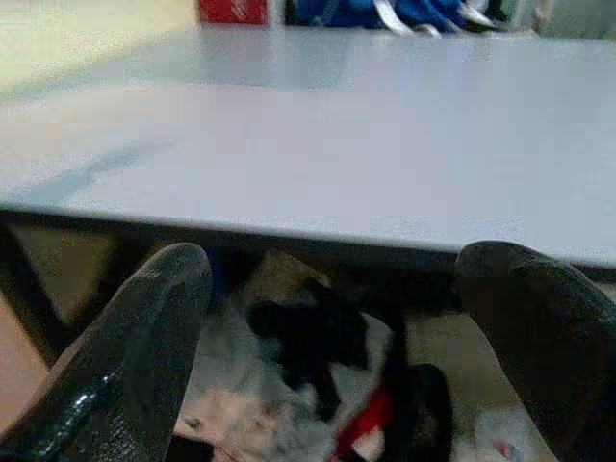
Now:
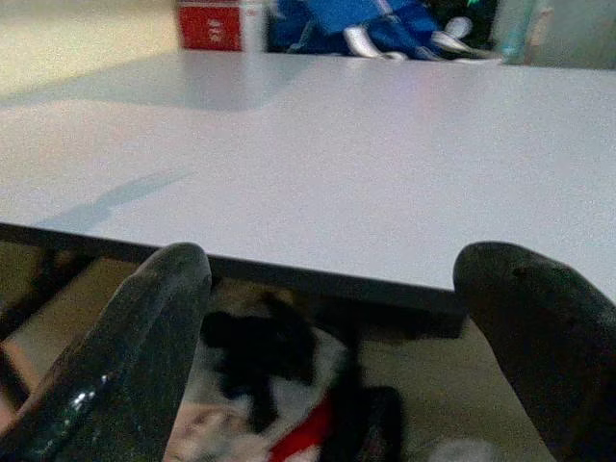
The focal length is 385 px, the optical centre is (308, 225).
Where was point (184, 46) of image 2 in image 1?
[204, 19]
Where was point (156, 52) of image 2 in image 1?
[174, 26]
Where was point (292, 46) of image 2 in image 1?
[315, 19]
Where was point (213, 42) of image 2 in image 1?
[234, 14]
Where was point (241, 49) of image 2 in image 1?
[263, 22]
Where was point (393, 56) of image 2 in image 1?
[422, 28]
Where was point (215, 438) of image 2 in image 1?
[283, 429]
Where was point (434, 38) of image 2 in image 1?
[459, 10]
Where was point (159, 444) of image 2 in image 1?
on the gripper
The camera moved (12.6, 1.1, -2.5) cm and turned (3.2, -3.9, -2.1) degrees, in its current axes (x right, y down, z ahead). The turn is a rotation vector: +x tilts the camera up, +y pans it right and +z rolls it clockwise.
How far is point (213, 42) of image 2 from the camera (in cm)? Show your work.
Same point in image 1: (234, 14)
Lens distortion: small
Corrected for the turn = (234, 14) rotated by (-3.2, 3.9, 2.1) degrees = (270, 41)
Disparity in x = 270 - 213 = 57 px
Pixels from centre = 270 - 308 = -38 px
Depth = (focal length * move right - pixels from centre * move ahead) / disparity = (385 * 12.6 - (-38) * (-2.5)) / 57 = (4851 - 95) / 57 = 4756 / 57 = 83.4 cm
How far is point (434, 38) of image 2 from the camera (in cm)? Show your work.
Same point in image 1: (459, 10)
Lens distortion: small
Corrected for the turn = (459, 10) rotated by (-3.2, 3.9, 2.1) degrees = (493, 38)
Disparity in x = 493 - 434 = 59 px
Pixels from centre = 493 - 308 = 185 px
Depth = (focal length * move right - pixels from centre * move ahead) / disparity = (385 * 12.6 - 185 * (-2.5)) / 59 = (4851 - (-462.5)) / 59 = 5313.5 / 59 = 90.1 cm
